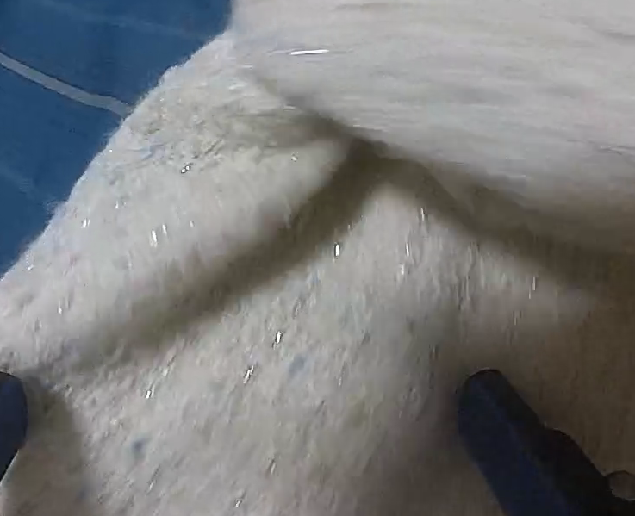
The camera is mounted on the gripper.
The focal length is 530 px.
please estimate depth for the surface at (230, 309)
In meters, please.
0.099 m.
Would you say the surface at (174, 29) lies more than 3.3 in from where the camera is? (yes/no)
yes
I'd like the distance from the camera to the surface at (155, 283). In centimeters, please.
I'd say 9.6 cm.
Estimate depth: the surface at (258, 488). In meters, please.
Maybe 0.089 m.
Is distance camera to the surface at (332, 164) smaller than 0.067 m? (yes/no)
no
